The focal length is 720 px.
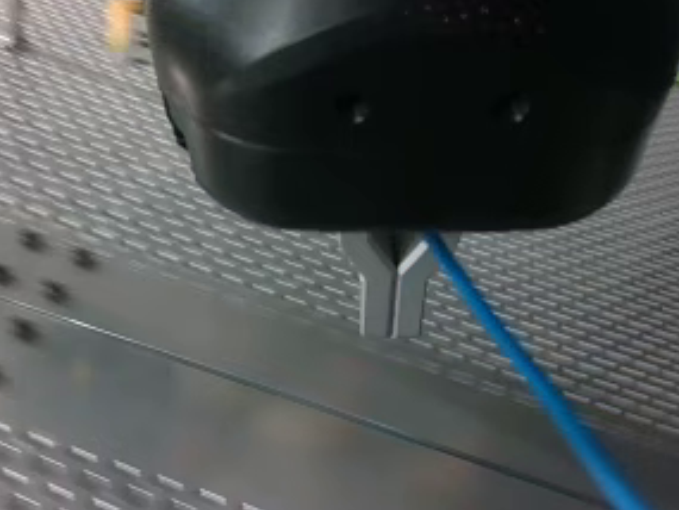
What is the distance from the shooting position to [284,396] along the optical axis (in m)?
0.37

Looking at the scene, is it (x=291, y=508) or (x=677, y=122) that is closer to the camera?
(x=291, y=508)

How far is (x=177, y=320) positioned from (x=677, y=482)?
0.956 feet

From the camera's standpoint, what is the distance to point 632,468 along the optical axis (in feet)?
1.31

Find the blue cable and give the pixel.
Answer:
(539,394)

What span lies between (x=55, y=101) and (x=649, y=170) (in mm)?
524

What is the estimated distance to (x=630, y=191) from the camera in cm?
64.6

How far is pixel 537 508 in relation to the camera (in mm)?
361

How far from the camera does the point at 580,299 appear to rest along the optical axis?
1.657 ft

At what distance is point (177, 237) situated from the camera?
0.44 metres

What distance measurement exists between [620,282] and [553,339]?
0.342 ft

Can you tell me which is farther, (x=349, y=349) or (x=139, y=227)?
(x=139, y=227)

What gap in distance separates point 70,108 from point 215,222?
145mm

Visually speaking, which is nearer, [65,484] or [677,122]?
[65,484]

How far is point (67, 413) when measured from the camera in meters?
0.33

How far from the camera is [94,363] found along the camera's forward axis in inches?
13.88

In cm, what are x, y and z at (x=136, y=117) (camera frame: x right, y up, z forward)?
(-14.5, 9.8, 52.3)

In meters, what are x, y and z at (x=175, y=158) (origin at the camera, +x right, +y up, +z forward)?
(-0.113, 0.066, 0.499)
